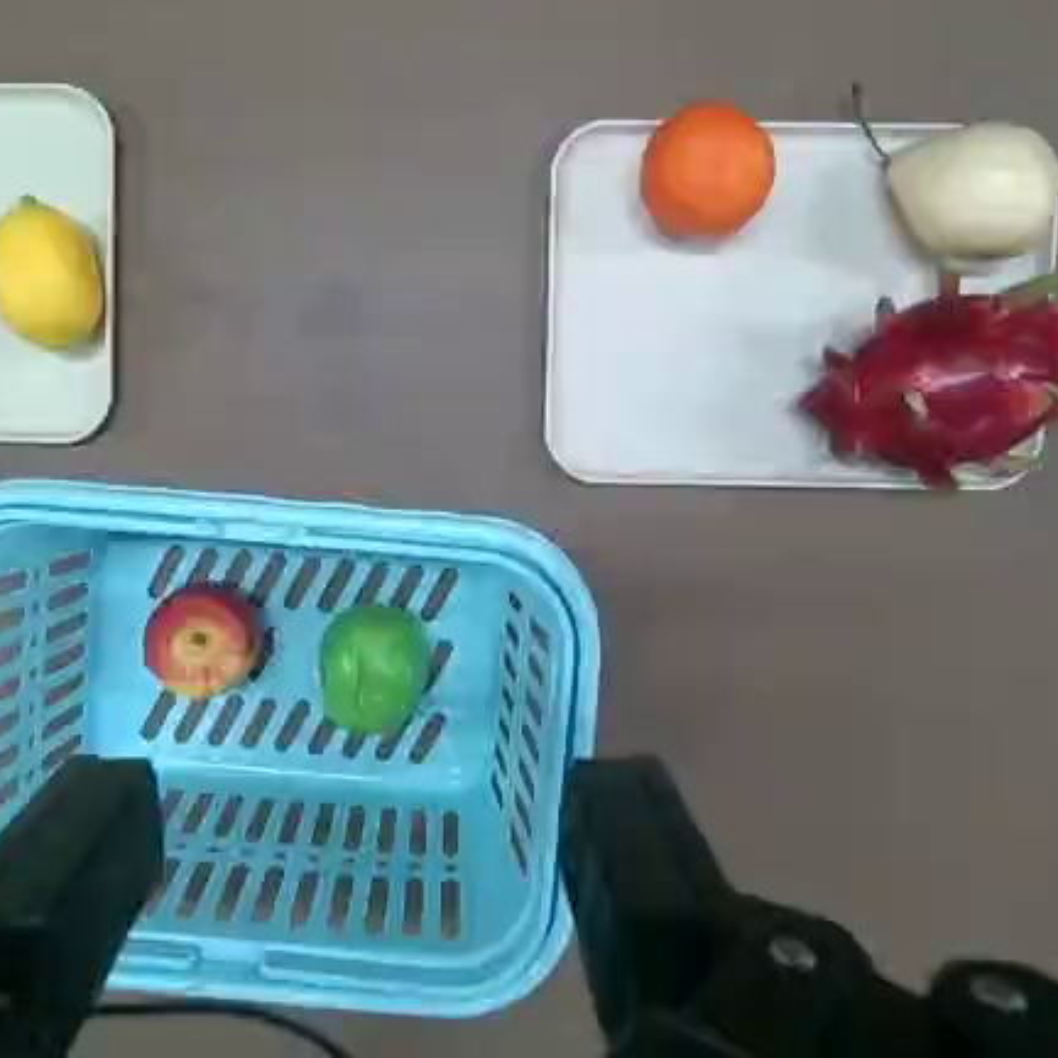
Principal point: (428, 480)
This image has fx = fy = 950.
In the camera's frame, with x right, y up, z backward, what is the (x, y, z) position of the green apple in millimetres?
(-31, -101, -532)
